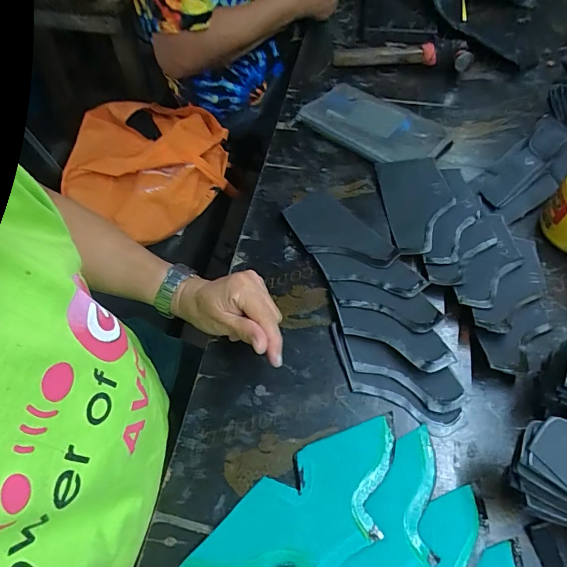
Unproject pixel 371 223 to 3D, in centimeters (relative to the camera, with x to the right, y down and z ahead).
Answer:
(11.2, -7.6, 52.3)

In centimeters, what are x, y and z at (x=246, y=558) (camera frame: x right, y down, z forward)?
(-2.9, 21.7, 32.5)

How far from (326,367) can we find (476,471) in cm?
16.1

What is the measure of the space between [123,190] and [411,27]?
633 millimetres

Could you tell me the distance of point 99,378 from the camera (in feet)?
0.884

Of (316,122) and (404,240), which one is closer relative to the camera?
(404,240)

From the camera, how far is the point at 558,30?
722 millimetres

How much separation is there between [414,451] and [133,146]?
2.622 feet

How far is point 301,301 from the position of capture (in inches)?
18.40

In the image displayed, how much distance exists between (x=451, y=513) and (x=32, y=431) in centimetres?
32.0

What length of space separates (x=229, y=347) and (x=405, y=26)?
0.699 metres

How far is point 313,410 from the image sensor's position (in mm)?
400

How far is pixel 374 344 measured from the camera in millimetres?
421

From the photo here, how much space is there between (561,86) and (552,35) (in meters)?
0.238

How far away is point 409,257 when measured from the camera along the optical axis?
48.1 centimetres

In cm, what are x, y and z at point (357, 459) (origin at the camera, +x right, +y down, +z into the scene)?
(6.5, 15.5, 36.2)

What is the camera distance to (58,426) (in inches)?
9.51

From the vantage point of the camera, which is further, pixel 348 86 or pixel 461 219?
pixel 348 86

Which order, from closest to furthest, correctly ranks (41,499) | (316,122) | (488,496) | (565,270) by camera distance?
(41,499) → (488,496) → (565,270) → (316,122)

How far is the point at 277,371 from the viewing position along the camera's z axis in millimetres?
421

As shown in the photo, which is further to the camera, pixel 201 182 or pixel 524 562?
pixel 201 182

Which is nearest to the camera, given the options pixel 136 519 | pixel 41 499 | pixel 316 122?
pixel 41 499

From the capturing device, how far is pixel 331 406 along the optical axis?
40.2cm
